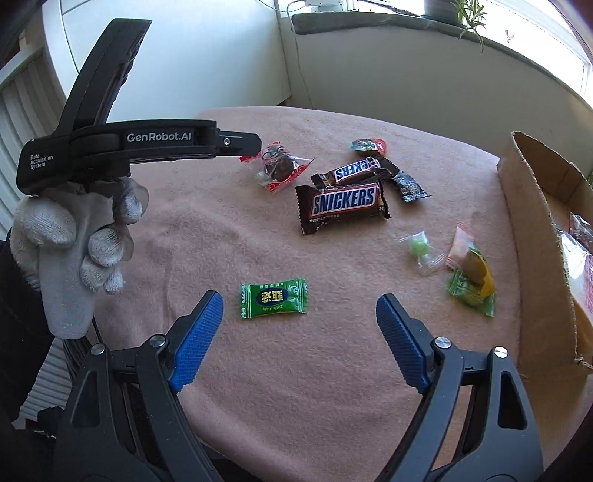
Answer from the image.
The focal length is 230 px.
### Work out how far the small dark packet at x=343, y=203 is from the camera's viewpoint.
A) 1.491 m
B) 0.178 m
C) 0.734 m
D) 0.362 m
B

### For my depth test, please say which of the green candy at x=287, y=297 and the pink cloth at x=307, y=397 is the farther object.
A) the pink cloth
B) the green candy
B

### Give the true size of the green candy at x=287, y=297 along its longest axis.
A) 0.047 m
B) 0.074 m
A

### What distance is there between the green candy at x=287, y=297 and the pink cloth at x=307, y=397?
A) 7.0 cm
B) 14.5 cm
A

